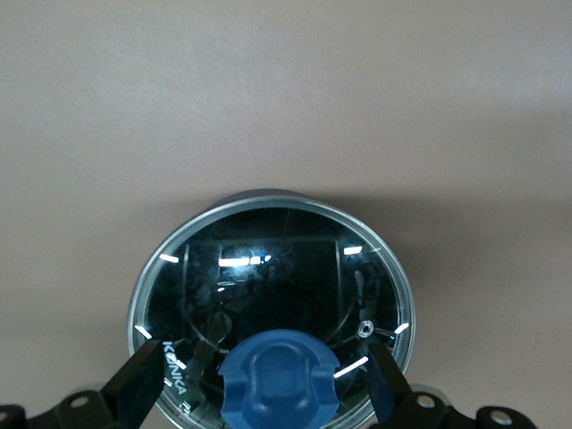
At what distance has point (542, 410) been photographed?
1.133 ft

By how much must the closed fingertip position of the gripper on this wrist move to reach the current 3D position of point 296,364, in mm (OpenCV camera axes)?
(14, 8, 2)

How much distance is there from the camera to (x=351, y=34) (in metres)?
0.26

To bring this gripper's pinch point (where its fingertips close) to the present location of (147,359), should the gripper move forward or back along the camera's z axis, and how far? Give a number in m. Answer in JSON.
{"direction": "back", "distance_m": 0.032}

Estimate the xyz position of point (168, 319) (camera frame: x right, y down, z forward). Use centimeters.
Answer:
(-7.5, 6.3, 21.4)

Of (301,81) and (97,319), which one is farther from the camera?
(97,319)

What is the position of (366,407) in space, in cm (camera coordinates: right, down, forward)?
(5.5, 13.2, 24.1)

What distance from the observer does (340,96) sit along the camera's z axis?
266mm

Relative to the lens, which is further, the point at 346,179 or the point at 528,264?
the point at 528,264

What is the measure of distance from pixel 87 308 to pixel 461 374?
34.3 cm

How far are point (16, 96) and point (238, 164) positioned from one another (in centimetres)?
16.3

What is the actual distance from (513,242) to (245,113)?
257 millimetres

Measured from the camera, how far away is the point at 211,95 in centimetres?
25.8

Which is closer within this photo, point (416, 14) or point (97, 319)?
point (416, 14)

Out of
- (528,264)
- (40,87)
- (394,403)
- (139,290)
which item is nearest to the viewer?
(394,403)

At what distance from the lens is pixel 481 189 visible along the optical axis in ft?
0.96

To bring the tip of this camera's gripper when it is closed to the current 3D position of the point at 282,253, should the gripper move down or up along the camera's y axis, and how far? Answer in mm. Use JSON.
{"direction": "up", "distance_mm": 40}

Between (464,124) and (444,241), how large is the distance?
9.9 cm

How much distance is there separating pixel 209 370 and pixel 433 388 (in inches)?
8.84

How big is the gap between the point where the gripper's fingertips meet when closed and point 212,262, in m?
0.07

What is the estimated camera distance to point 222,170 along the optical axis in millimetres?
270

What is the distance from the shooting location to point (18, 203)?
10.27 inches

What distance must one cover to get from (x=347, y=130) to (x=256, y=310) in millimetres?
153

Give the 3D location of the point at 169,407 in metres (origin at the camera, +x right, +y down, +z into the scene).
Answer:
(-0.076, 0.121, 0.219)

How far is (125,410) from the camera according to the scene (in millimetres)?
115

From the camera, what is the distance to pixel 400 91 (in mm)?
270

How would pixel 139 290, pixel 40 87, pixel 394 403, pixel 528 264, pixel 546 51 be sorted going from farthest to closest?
pixel 528 264 → pixel 546 51 → pixel 40 87 → pixel 139 290 → pixel 394 403
